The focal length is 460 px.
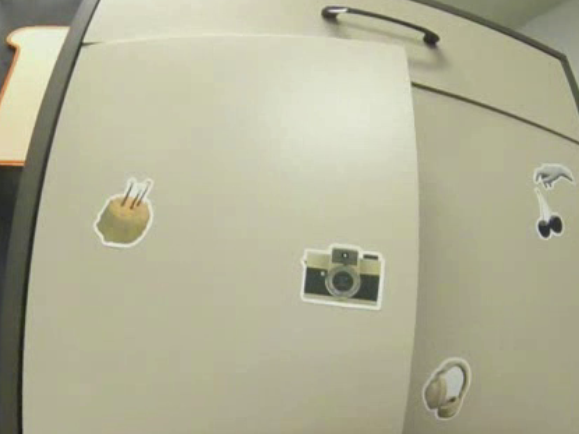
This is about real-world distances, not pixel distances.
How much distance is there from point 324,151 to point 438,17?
283 millimetres

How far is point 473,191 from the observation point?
0.34m

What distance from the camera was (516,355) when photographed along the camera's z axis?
0.31 metres

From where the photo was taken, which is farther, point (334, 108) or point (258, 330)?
point (334, 108)

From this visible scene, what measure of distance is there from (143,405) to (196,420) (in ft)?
0.11

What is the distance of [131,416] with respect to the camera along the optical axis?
0.712 feet

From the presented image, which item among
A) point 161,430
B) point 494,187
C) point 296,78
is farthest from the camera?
point 494,187

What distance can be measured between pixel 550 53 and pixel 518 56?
0.270 feet

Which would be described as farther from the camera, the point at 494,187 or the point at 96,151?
the point at 494,187

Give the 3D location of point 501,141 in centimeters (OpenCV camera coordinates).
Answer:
(18.9, -8.6, 36.8)

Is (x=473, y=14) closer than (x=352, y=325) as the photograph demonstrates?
No

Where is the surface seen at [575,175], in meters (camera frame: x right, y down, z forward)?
(0.282, -0.066, 0.380)

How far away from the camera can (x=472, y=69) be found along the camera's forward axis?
15.43 inches

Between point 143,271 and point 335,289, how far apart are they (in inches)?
4.37

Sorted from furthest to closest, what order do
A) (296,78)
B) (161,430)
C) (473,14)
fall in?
(473,14) > (296,78) > (161,430)

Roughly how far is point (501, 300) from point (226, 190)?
232 mm

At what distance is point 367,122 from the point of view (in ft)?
0.93

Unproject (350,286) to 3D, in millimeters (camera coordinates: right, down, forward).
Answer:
(36, 44, 251)

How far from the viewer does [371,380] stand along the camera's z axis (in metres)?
0.24

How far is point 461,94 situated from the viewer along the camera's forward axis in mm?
374

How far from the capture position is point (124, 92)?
0.28m

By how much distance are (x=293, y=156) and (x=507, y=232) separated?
0.642ft

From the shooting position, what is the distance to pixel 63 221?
0.819ft
